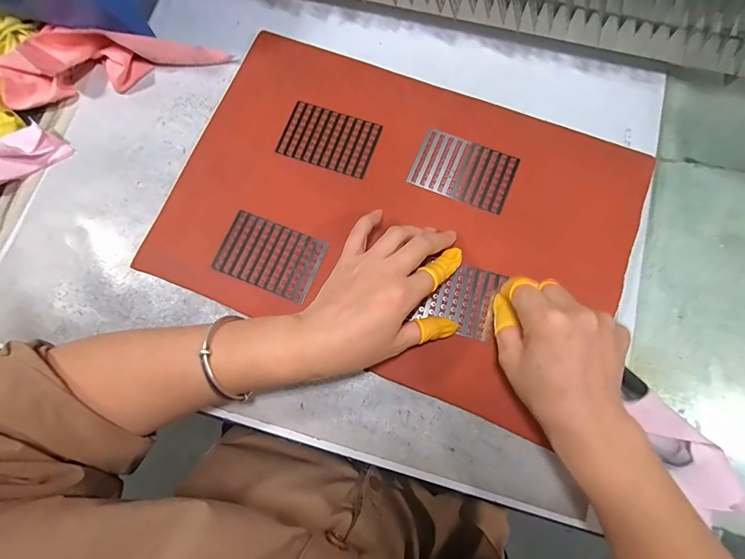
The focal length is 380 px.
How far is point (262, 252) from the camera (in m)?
0.315
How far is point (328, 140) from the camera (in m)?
0.343
